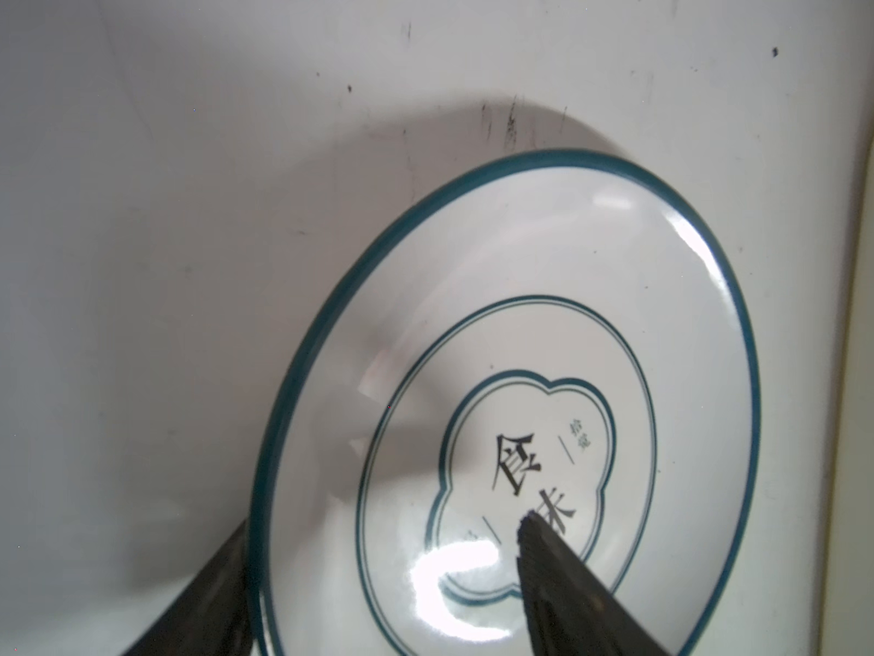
### Could you tell me the side and height adjustment to line the gripper up with the plate at (524, 365)?
right by 4.2 cm; up by 2.5 cm

### How far forward until the jaws are level with the plate at (524, 365)?
3.5 cm

